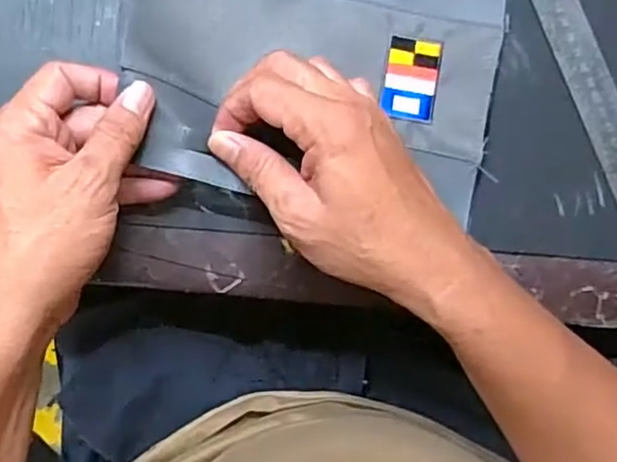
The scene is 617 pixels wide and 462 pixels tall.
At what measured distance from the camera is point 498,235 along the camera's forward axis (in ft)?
1.273

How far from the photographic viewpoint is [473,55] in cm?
38.2

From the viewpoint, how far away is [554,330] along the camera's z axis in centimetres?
30.9

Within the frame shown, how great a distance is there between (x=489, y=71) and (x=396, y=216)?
0.144m

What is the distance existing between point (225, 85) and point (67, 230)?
0.123m

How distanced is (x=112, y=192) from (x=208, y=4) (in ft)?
0.429

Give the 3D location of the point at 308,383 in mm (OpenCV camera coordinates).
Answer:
(-2, 102, 444)

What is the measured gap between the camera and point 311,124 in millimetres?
291

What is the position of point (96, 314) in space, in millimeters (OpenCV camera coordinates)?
(-148, 56, 433)

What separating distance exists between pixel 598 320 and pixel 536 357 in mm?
130

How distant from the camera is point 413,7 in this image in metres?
0.378

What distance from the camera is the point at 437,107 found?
1.248ft

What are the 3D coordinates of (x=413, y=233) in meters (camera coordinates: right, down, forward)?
(0.046, 0.000, 0.295)

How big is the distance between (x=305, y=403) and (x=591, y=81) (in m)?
0.268

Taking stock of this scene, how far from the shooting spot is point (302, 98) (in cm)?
29.6

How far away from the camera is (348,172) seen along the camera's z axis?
0.943 ft

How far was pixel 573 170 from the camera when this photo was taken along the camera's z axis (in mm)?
398

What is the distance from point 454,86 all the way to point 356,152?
0.399 feet
